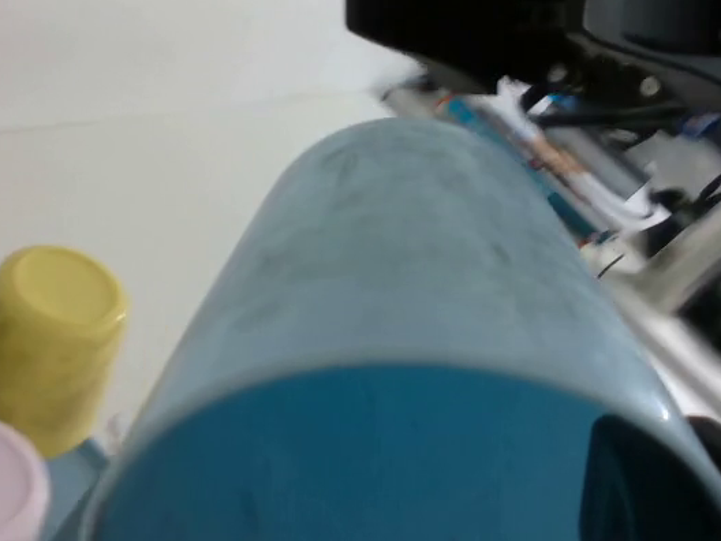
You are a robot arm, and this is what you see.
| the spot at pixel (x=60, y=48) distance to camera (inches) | 24.4 |
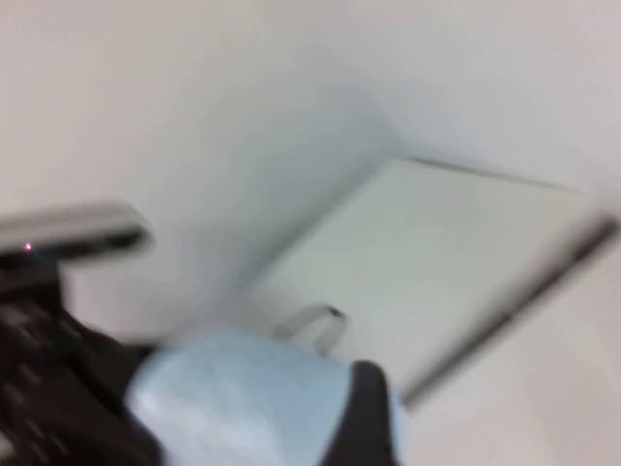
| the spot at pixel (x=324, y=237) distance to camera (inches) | 42.4 |
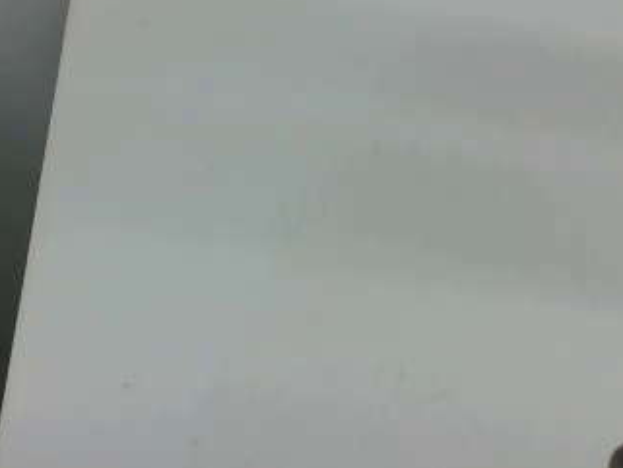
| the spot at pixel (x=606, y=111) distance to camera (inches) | 18.9 |
